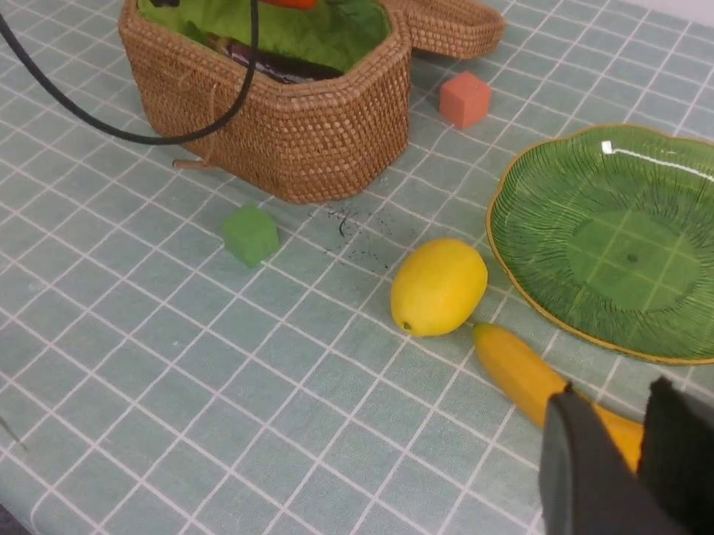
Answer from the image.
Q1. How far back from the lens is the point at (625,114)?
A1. I'd say 0.695 meters.

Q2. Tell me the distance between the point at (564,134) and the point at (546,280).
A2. Somewhere around 0.191 meters.

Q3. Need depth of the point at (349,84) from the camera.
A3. It's about 0.538 meters away.

